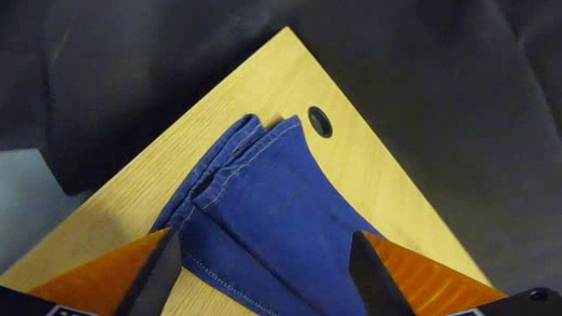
distance camera the spot at x=162, y=205
Reply in plain English. Roughly 28.0 cm from the viewpoint.
Straight-line distance, the spot at x=353, y=180 to the spot at x=162, y=205? Reply in plain English. approx 34.6 cm
I want to know how far the spot at x=181, y=307 is from the camera. Reply in plain English. The camera is 25.4 cm from the spot at x=181, y=307.
How much further from the camera does the spot at x=152, y=64 appear to be than the spot at x=149, y=215? Reply in plain English. That's about 30.0 cm.
please estimate depth for the spot at x=343, y=156
Reply in plain English. Roughly 55.7 cm.
